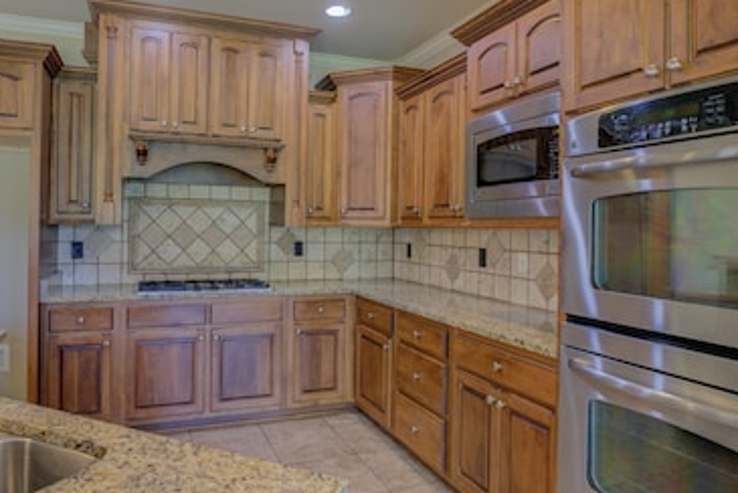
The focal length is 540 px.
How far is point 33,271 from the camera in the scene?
9.82 feet

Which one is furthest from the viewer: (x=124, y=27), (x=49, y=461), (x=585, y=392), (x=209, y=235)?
(x=209, y=235)

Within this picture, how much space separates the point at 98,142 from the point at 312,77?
1.69 metres

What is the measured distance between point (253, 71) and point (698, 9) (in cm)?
264

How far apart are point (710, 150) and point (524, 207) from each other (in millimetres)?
988

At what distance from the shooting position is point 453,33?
9.28ft

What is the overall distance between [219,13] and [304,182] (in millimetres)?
1198

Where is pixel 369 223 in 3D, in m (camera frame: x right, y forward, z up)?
(-0.01, 3.79, 0.17)

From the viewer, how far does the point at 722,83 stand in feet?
4.56

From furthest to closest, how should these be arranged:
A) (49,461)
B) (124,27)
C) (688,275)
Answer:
(124,27) → (688,275) → (49,461)

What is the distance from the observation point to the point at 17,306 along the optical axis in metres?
3.80

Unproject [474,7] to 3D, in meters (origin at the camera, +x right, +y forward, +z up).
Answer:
(0.62, 3.26, 1.45)

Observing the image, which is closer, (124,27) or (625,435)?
(625,435)

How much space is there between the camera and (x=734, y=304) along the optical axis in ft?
4.54

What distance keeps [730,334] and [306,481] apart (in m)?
1.09

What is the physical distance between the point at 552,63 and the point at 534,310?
128 cm

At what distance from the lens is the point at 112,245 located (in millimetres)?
3642

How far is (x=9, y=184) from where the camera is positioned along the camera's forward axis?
3.72 metres

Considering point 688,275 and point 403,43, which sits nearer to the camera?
point 688,275

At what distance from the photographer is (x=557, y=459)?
76.4 inches

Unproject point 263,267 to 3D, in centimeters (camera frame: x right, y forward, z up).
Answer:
(-80, 404, -15)

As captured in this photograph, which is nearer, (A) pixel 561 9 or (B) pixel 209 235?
(A) pixel 561 9

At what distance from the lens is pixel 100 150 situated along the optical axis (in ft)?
10.6
